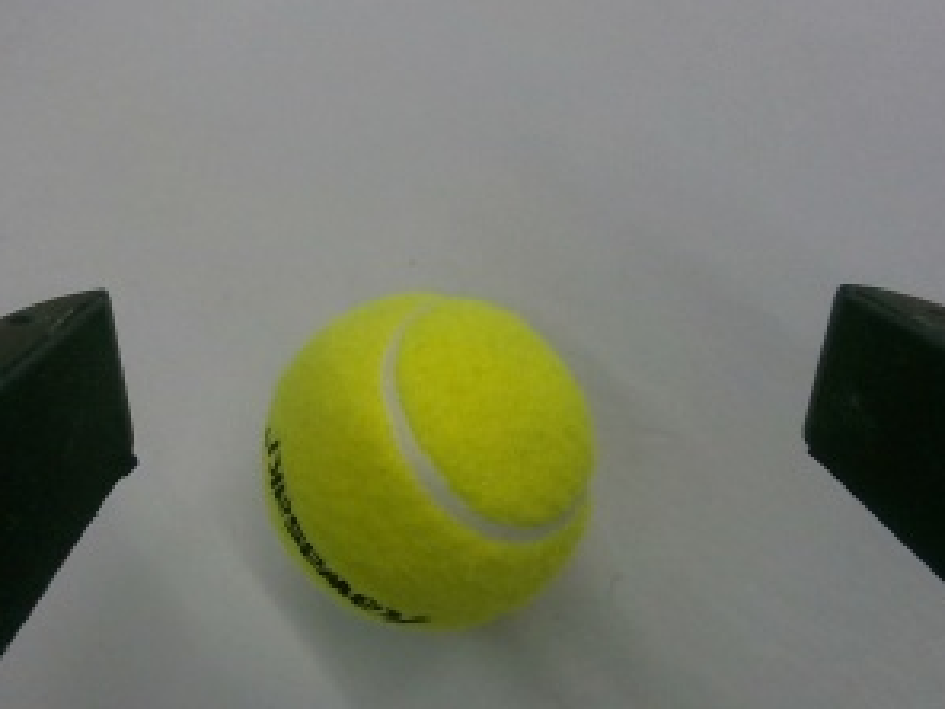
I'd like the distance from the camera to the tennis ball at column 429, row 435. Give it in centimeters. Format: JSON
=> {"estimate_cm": 11.4}
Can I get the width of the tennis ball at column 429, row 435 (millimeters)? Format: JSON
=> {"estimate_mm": 60}
